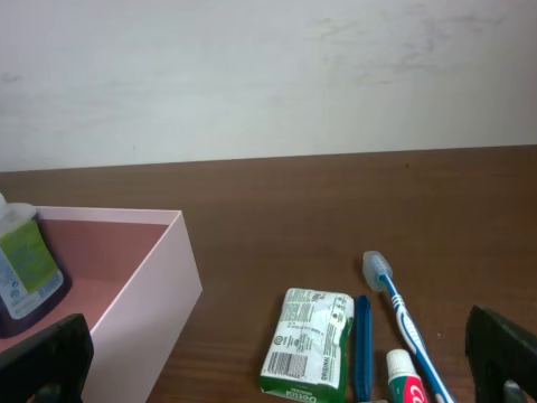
I want a half-size crop that includes the toothpaste tube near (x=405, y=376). Which half do I discard, right or left?
Left.
If the toothpaste tube were removed, would the number of items to the left of the gripper, from the camera's view, go down?
No.
